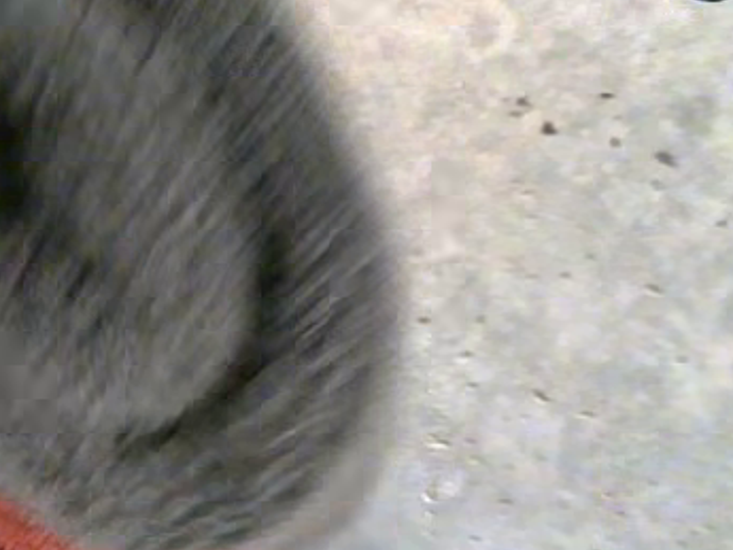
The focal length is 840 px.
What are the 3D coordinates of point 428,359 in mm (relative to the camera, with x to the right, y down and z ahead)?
(39, 55, 550)

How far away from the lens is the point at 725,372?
1.776 feet

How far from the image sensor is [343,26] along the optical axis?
0.52 m

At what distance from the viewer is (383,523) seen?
1.858ft

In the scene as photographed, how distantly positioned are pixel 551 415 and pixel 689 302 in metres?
0.11

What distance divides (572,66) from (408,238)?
0.481 feet

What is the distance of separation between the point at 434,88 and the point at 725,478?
0.31 metres

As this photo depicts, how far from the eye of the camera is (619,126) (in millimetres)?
524

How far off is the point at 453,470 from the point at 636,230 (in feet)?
0.64

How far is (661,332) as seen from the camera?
0.54 m

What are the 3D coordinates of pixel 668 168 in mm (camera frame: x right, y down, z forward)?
(186, -66, 526)

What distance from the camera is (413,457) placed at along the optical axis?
1.834 ft

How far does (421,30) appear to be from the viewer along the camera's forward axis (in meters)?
0.52

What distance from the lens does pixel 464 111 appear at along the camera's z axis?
528 millimetres
